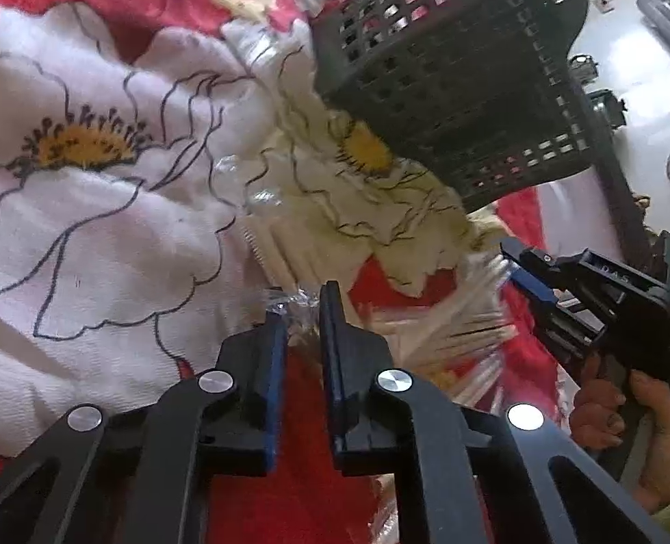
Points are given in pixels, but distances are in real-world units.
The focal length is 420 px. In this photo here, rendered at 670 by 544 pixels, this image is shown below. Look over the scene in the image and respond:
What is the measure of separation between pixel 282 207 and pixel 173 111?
2.17 inches

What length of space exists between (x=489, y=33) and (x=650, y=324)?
201mm

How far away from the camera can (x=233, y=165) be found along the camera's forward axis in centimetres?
13.8

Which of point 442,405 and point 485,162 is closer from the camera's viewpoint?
point 442,405

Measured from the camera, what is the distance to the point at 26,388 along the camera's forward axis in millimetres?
70

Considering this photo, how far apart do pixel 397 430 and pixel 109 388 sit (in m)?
0.063

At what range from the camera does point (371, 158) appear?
0.202 m

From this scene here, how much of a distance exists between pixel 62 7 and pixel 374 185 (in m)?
0.157

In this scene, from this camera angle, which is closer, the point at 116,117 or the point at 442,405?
the point at 442,405

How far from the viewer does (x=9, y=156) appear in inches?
3.05

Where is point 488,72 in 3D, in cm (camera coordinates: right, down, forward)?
(7.7, -9.3, 17.9)

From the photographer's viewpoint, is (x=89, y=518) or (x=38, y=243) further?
(x=38, y=243)

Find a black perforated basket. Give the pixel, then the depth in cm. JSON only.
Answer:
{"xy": [449, 54], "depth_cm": 17.1}

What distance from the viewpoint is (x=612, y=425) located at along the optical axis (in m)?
0.208

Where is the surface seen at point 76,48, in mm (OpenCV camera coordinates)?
(-74, -62, 92)

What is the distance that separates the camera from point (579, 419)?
240 mm

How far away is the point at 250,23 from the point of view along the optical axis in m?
0.158

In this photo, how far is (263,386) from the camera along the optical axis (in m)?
0.083
